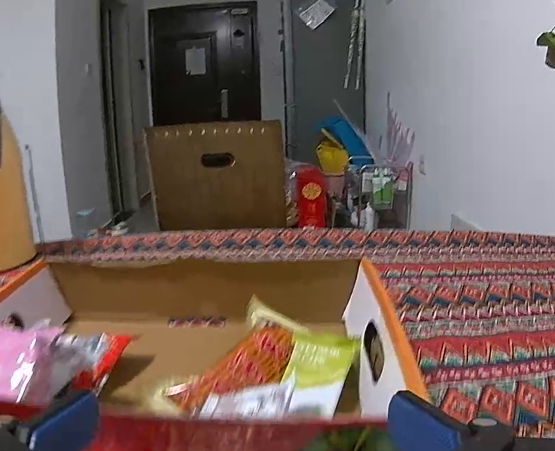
estimated depth of the spot at pixel (409, 305): 1.5ft
farther one between the spot at pixel (394, 60) and the spot at pixel (354, 51): the spot at pixel (354, 51)
est. distance the spot at pixel (354, 51) to the spot at pixel (394, 60): 2.5ft
